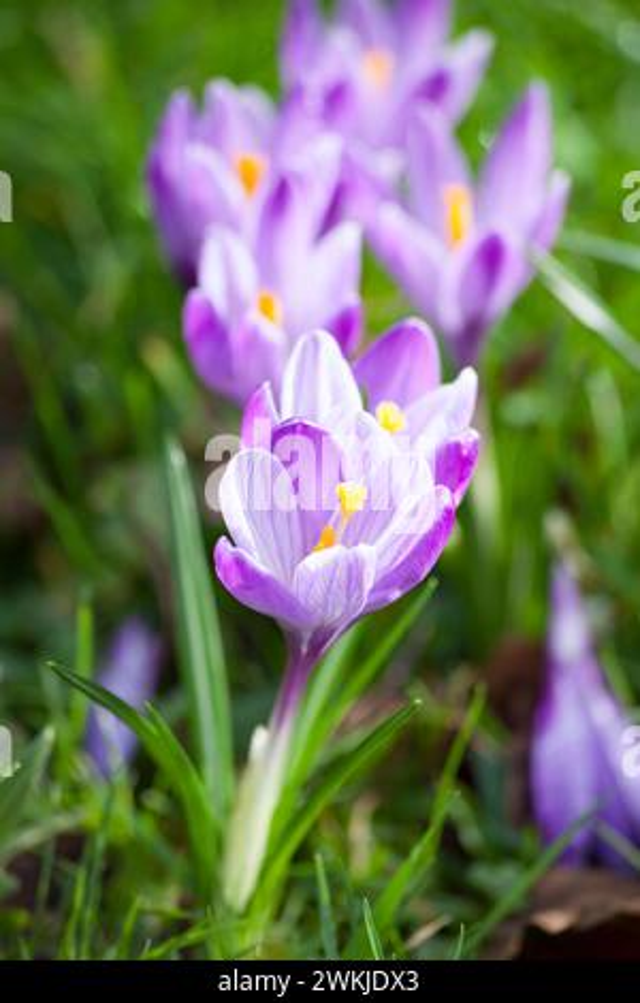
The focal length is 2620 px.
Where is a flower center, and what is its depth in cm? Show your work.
Location: (344, 513)
Edges: (316, 551), (357, 483)
Apparent span = √((357 − 316)² + (551 − 483)²) = 79 px
Actual span ≈ 1.3 cm
Distance = focal length × actual span ÷ apparent span = 2620 × 1.3 ÷ 79 = 43.1 cm
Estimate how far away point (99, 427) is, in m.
0.660
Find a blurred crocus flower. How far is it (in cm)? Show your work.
Location: (472, 223)
Edges: (434, 325), (536, 84)
Apparent span = √((536 − 434)² + (325 − 84)²) = 262 px
Actual span ≈ 5.5 cm
Distance = focal length × actual span ÷ apparent span = 2620 × 5.5 ÷ 262 = 55.0 cm
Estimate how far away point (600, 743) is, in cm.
53.3
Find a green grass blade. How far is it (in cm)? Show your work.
Location: (199, 634)
Edges: (173, 442), (220, 818)
Apparent span = √((220 − 173)² + (818 − 442)²) = 379 px
Actual span ≈ 7.3 cm
Distance = focal length × actual span ÷ apparent span = 2620 × 7.3 ÷ 379 = 50.5 cm
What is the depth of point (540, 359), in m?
0.637
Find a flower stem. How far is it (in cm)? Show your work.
Location: (263, 786)
Edges: (231, 908), (299, 649)
Apparent span = √((299 − 231)² + (908 − 649)²) = 268 px
Actual span ≈ 4.9 cm
Distance = focal length × actual span ÷ apparent span = 2620 × 4.9 ÷ 268 = 47.9 cm
